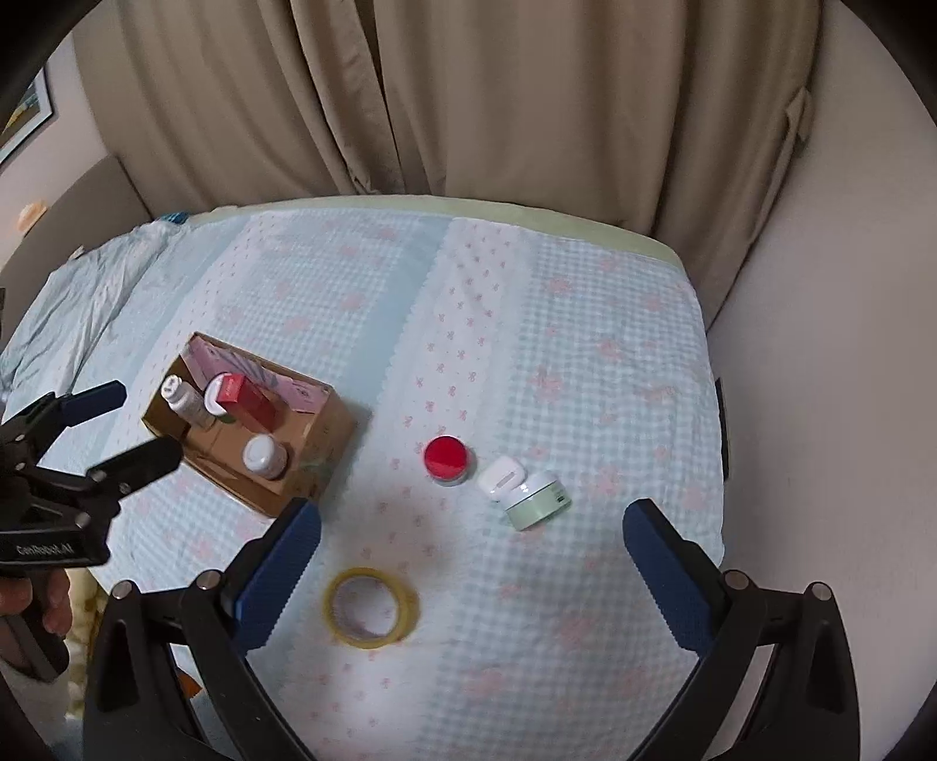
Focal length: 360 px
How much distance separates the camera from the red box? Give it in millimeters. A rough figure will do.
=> 389 mm, roughly.
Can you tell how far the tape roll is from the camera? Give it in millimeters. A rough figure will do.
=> The tape roll sits about 310 mm away.
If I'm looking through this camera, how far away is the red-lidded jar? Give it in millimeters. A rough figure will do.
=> It's about 402 mm away.
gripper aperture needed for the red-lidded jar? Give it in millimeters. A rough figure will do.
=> The red-lidded jar: about 51 mm.
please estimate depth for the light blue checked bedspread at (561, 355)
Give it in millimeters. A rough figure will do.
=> The depth is 502 mm.
